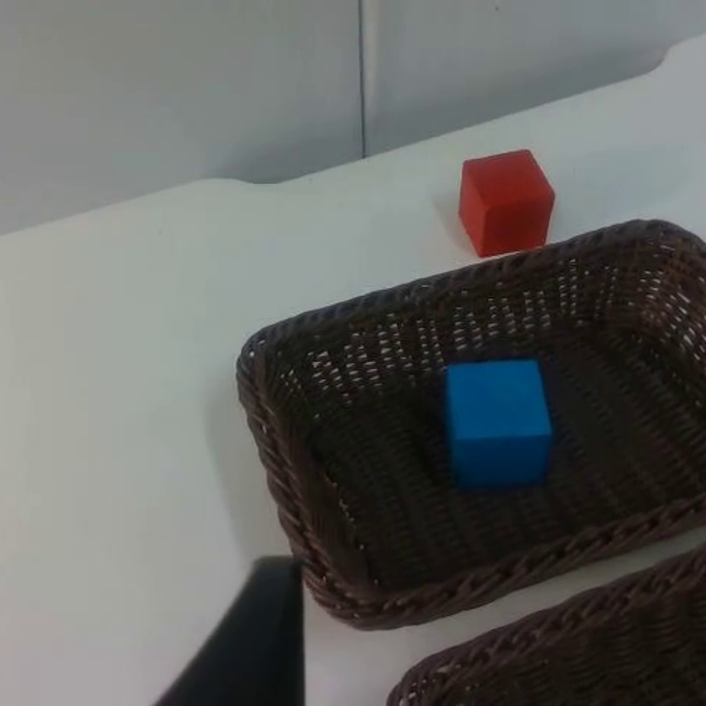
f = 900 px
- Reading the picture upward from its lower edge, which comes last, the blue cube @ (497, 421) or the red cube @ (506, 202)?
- The red cube
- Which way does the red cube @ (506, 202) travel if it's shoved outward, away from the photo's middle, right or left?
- Right
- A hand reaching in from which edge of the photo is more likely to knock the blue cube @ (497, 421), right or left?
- Right
